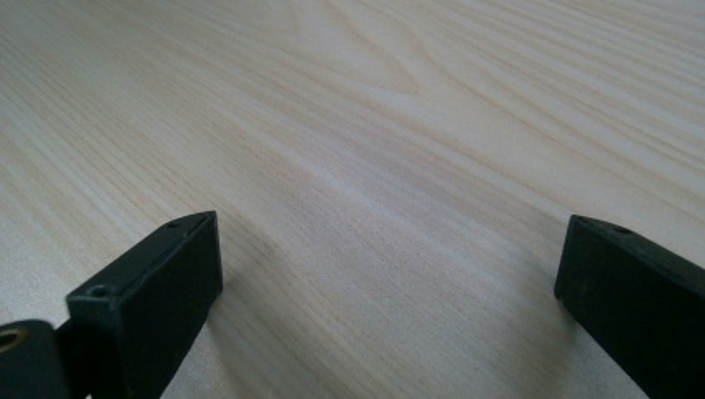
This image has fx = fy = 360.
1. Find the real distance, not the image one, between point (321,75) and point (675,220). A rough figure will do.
roughly 124mm
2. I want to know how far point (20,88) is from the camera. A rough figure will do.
roughly 132mm
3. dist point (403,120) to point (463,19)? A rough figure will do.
roughly 61mm
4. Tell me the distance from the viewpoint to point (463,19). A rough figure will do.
roughly 150mm
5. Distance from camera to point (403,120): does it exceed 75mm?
yes
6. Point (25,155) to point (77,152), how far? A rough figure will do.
roughly 17mm
